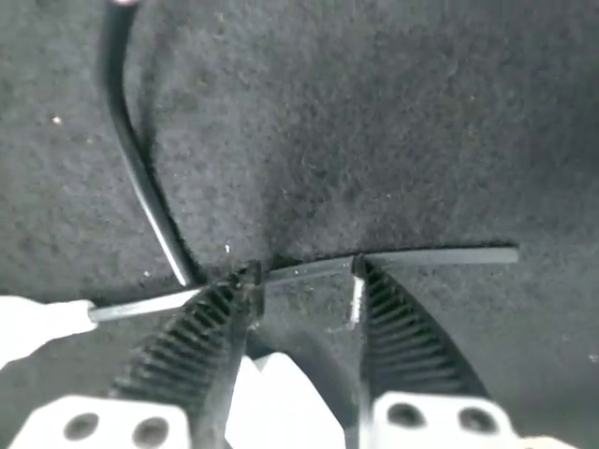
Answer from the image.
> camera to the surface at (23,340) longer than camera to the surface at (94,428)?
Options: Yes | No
Yes
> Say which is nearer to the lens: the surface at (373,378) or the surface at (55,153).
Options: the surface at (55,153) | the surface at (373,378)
the surface at (373,378)
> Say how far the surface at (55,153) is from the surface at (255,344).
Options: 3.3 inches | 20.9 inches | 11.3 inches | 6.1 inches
3.3 inches
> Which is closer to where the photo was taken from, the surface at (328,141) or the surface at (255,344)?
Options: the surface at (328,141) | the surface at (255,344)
the surface at (328,141)
